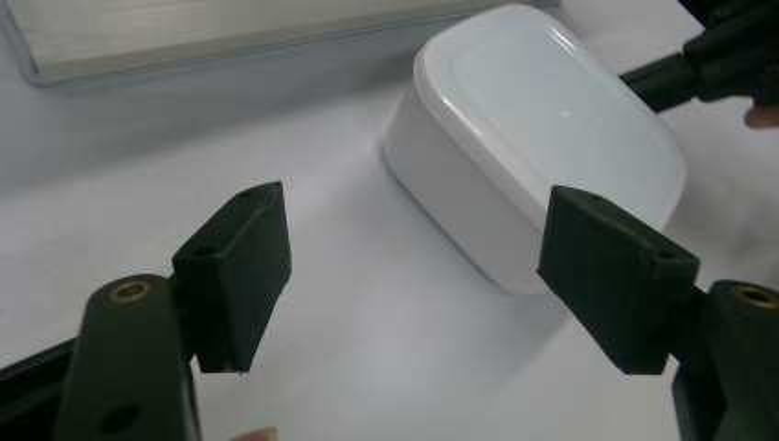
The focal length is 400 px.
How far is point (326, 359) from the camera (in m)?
0.156
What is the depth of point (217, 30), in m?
0.191
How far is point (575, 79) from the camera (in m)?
0.193
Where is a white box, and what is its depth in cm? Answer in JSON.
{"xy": [520, 120], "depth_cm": 16.5}
